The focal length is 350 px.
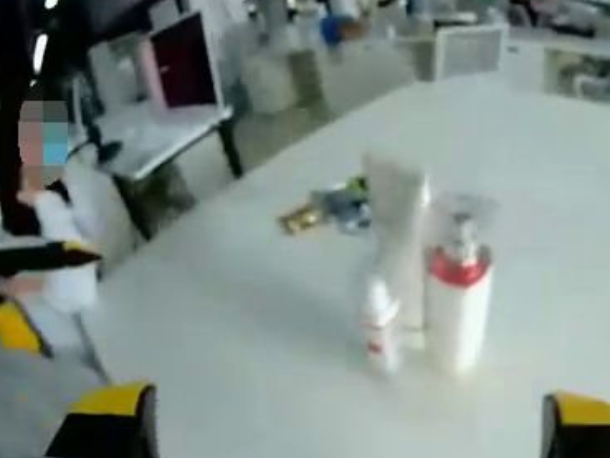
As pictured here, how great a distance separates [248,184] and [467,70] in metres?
1.526

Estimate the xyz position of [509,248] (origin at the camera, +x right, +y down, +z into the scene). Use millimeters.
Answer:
(248, 24, 375)

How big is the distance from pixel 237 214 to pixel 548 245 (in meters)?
0.498

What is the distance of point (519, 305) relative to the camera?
0.308m

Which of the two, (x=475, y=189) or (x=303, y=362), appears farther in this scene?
(x=475, y=189)

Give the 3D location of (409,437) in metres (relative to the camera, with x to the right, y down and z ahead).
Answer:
(0.081, 0.170, 0.240)

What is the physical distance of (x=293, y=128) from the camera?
3320mm

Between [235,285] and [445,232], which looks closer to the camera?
[445,232]

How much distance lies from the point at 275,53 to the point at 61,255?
3658 mm

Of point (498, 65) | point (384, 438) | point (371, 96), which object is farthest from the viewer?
point (371, 96)

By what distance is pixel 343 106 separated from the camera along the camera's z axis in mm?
3080

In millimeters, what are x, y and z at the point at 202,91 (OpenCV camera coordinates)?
(-233, -304, 718)

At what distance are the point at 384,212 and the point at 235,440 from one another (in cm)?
24.1

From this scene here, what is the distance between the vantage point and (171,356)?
379mm

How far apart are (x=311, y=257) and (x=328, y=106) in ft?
9.942

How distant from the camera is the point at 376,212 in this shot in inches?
9.97

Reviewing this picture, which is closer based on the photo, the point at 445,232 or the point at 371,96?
the point at 445,232

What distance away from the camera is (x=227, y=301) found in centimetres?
43.5

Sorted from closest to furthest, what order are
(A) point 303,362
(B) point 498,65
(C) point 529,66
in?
(A) point 303,362 → (B) point 498,65 → (C) point 529,66

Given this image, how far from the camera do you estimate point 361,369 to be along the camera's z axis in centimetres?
30.8

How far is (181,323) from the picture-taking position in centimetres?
42.3

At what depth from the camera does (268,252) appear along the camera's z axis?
0.501m

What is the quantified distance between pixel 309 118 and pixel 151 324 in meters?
3.292
